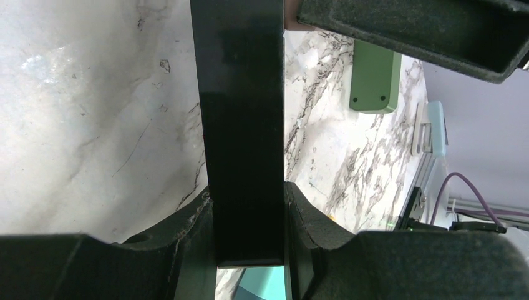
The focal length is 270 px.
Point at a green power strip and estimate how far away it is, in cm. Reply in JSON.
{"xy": [375, 80], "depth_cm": 30.1}
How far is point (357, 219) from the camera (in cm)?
36.1
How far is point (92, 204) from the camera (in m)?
0.137
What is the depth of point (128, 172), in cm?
14.9
